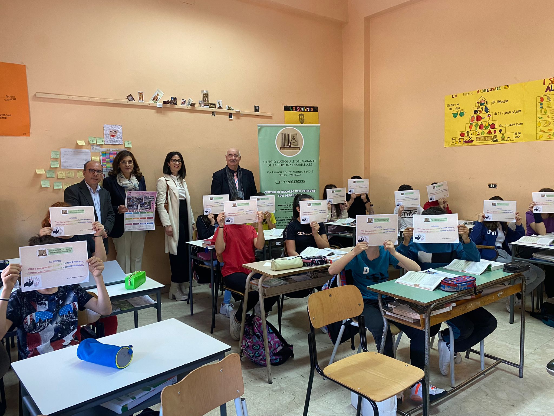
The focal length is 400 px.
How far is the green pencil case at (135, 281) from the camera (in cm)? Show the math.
Opposite edges: (124, 280), (145, 280)
Physical size: about 13.9 cm
Size in pixels = 145 - 124 = 21 px
Distance from the camera = focal length * physical size / size in pixels = 400 * 13.9 / 21 = 264.8 cm
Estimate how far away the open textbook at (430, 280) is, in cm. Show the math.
Opposite edges: (395, 282), (458, 275)
Physical size: about 39.2 cm
Size in pixels = sqrt((458 - 395)^2 + (282 - 275)^2) = 63 px
Distance from the camera = focal length * physical size / size in pixels = 400 * 39.2 / 63 = 248.9 cm
